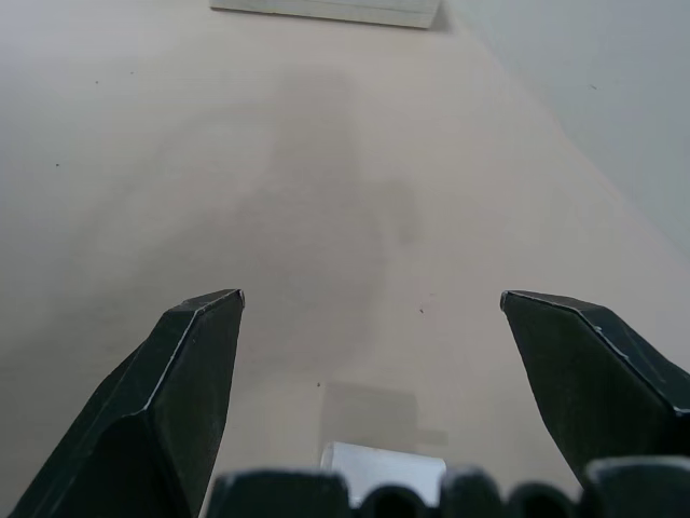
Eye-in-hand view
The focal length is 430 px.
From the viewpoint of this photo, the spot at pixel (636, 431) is 6.3 cm away.
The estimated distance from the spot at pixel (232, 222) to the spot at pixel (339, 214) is 6.2 cm.
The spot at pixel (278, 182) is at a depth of 25.8 cm.
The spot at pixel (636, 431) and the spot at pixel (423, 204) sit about 21.6 cm from each other.
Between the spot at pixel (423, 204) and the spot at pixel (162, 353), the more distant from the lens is the spot at pixel (423, 204).
